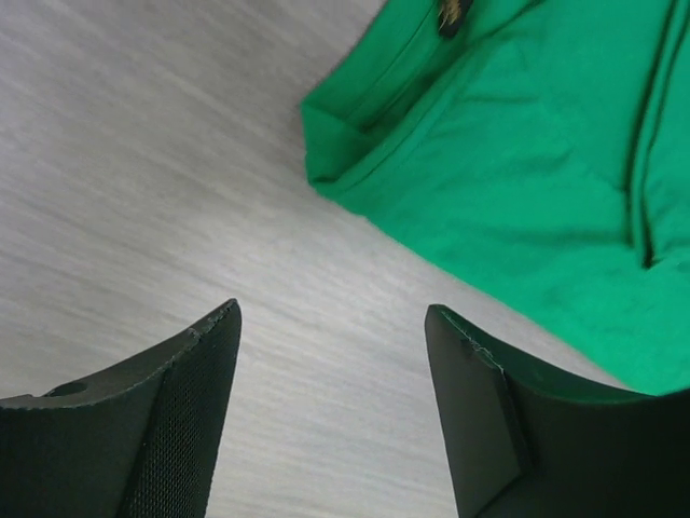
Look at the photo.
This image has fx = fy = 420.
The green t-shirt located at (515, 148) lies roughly 116 mm from the fingertips.
